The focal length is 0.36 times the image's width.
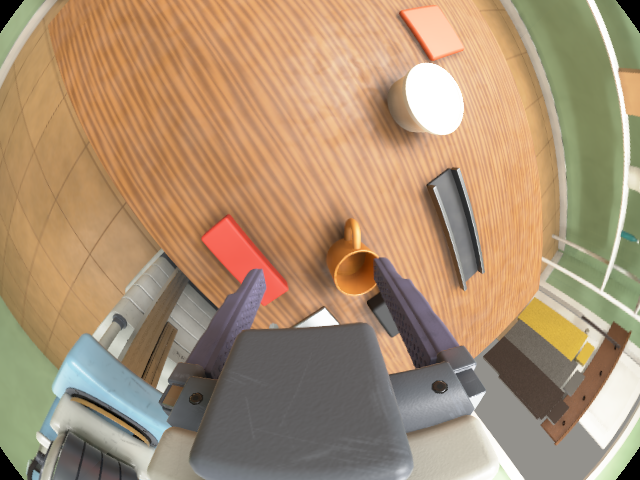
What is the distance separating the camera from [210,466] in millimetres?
17

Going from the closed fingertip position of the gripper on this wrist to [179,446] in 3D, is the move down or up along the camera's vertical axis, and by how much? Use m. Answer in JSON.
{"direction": "down", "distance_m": 0.024}

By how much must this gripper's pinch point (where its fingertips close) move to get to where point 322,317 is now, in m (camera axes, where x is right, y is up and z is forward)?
(0.005, -0.109, 0.215)

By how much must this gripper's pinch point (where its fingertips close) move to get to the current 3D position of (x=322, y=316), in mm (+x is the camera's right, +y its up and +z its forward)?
(5, -107, 214)

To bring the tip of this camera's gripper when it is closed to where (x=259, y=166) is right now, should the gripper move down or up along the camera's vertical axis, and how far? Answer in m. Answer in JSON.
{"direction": "up", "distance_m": 0.123}

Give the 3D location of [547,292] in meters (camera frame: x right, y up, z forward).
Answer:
(2.771, -0.639, 1.759)

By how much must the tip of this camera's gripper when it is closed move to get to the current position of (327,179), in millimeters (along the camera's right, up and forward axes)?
(11, 109, 146)

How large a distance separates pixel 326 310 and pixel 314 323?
33 mm

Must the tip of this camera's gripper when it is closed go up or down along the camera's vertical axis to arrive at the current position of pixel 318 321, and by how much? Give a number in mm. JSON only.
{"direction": "down", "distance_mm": 117}

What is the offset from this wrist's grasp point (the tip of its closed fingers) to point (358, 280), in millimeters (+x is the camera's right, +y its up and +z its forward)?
(60, -37, 179)

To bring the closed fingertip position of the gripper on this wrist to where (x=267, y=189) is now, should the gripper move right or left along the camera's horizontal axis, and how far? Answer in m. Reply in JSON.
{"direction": "left", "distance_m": 0.070}

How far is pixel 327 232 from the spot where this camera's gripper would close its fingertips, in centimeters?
17.7

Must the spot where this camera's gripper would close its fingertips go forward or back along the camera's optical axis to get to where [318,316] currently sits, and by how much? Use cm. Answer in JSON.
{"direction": "forward", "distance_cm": 21.3}

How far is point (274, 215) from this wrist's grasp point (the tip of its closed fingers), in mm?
171

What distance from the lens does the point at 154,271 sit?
70.0 centimetres

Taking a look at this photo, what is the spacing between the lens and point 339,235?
0.34 m

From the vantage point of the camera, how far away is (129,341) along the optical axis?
377 mm

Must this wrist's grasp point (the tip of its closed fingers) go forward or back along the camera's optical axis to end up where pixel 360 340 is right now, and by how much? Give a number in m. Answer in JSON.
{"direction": "back", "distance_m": 0.125}

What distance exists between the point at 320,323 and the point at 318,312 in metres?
0.03

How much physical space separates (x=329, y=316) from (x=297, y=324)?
57 mm
